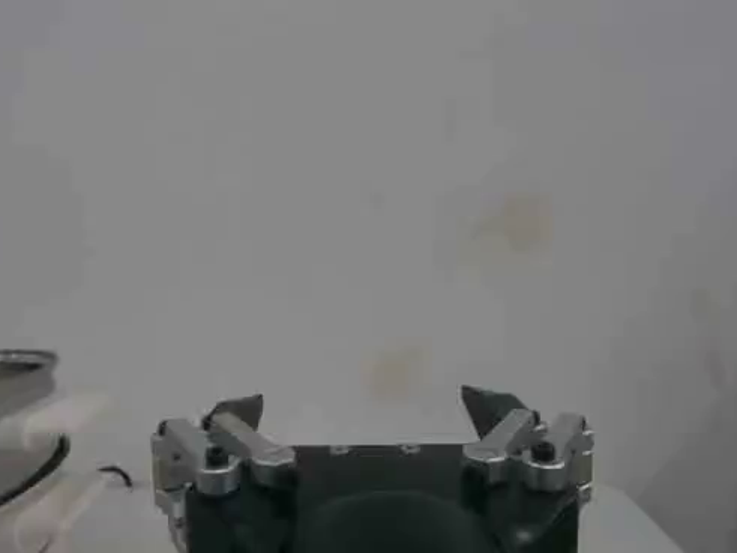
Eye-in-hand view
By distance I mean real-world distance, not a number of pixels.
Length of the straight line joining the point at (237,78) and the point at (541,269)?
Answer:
17.3 in
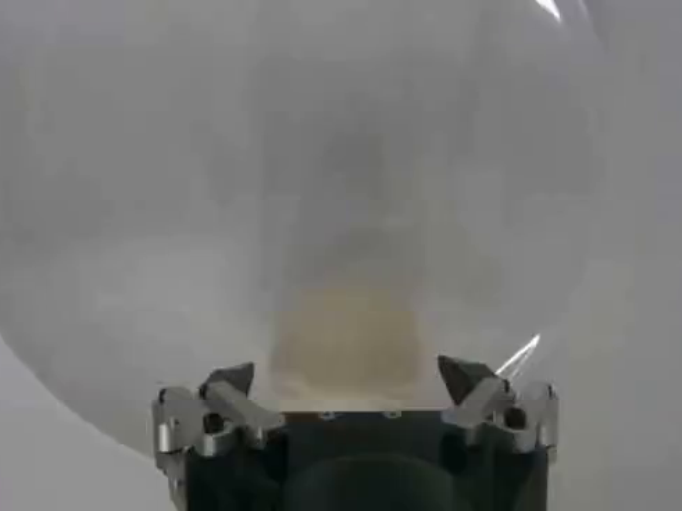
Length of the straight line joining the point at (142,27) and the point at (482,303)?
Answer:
8.7 in
